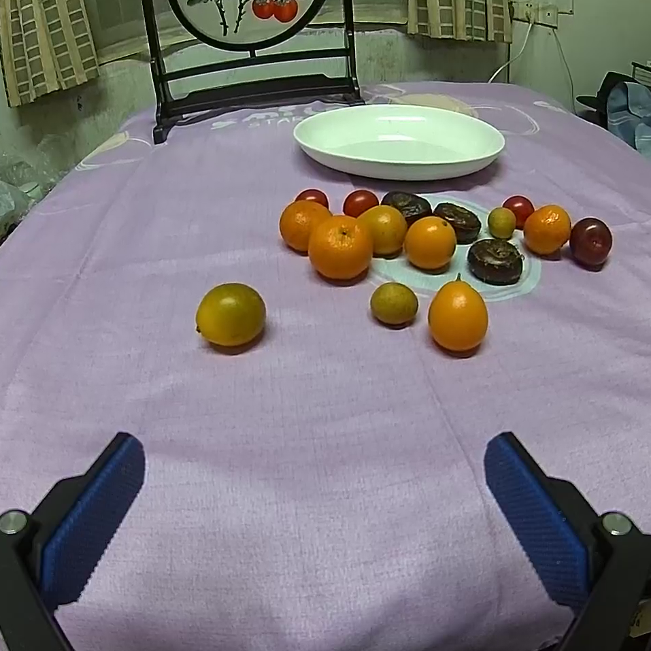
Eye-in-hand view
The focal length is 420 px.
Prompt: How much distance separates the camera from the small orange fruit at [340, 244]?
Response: 27.3 cm

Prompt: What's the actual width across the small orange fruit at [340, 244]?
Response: 4.4 cm

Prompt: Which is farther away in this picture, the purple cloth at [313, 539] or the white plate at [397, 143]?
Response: The white plate

